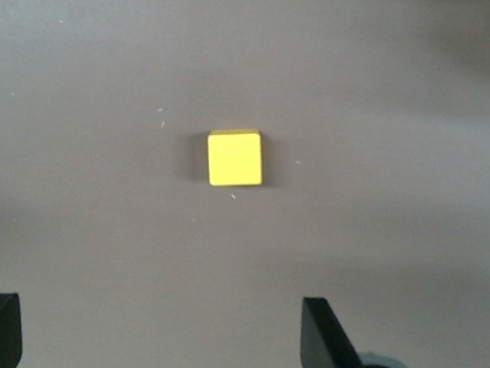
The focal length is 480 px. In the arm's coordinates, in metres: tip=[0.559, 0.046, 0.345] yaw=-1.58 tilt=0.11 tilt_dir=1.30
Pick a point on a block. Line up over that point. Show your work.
Block: at (235, 160)
Spot straight below the gripper: (215, 168)
Offset right in the picture ≈ 0.020 m
Offset up in the picture ≈ 0.007 m
Picture right, in the arm's axes = (cos(yaw), sin(yaw)) = (cos(-1.58), sin(-1.58)) = (-0.009, -1.000)
Picture up, in the arm's axes = (-sin(yaw), cos(yaw)) = (1.000, -0.009)
Move = offset right × picture right + offset up × picture up = 0.020 × (-0.009, -1.000) + 0.007 × (1.000, -0.009) = (0.007, -0.020) m
Target = tip + move = (0.559, 0.046) + (0.007, -0.020) = (0.566, 0.026) m
Distance to move = √(0.007² + (-0.020)²) = 0.021 m
Lined up before moving (within 0.02 m)? 0.021 ≥ 0.02, so no
